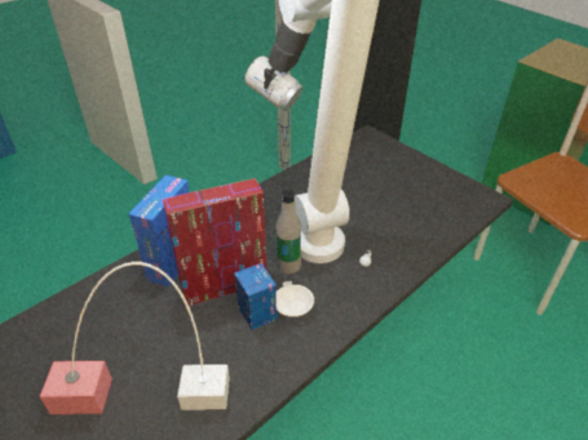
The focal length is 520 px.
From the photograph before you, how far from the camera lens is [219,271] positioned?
1.201 m

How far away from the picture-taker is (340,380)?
1.930 meters

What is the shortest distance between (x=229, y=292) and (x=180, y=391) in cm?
30.1

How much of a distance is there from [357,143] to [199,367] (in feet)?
3.237

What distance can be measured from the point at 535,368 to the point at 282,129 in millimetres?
1655

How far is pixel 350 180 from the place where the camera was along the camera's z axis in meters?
1.609

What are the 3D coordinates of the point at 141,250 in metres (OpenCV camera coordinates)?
(-0.349, 0.072, 1.225)

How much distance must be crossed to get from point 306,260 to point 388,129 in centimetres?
165.1

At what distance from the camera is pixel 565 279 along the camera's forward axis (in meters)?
2.308

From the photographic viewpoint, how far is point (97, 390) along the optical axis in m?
1.011

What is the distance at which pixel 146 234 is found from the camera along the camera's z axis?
1.178 m

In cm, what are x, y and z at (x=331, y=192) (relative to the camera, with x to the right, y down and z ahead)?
(8.6, -6.2, 120.0)

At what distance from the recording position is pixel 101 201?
2.721m

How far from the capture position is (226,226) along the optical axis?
1125 mm

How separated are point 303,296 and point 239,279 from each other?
0.180 metres

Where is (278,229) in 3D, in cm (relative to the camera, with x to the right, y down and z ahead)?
(-3.6, 2.1, 123.1)

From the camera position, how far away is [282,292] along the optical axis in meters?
1.235
